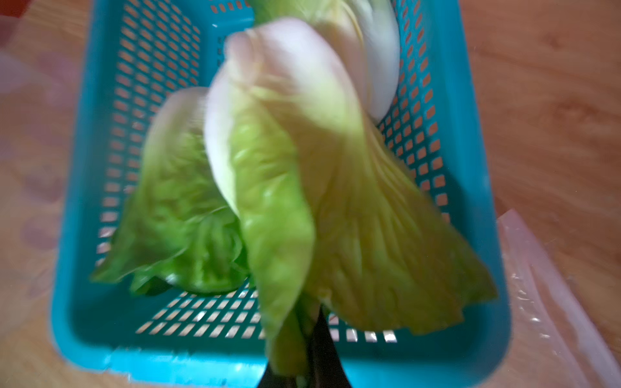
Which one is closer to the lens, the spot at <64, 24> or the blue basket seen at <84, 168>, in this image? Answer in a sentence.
The nearer to the camera, of the spot at <64, 24> and the blue basket seen at <84, 168>, is the blue basket seen at <84, 168>.

